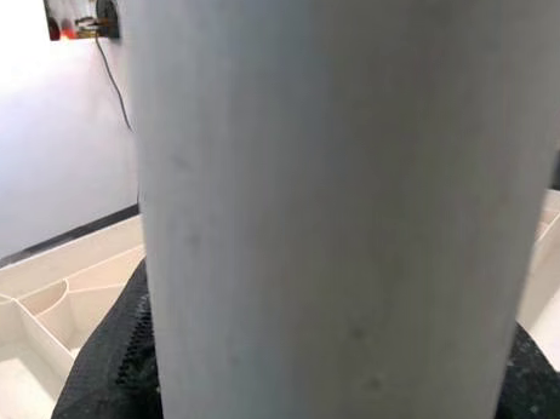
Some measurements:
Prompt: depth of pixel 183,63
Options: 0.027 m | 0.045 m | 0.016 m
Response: 0.045 m

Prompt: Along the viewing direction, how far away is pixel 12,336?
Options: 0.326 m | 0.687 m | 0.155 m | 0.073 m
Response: 0.326 m

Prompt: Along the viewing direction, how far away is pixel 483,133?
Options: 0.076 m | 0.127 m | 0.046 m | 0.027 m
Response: 0.046 m

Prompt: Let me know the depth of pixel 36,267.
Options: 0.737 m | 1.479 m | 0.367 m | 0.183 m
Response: 0.367 m

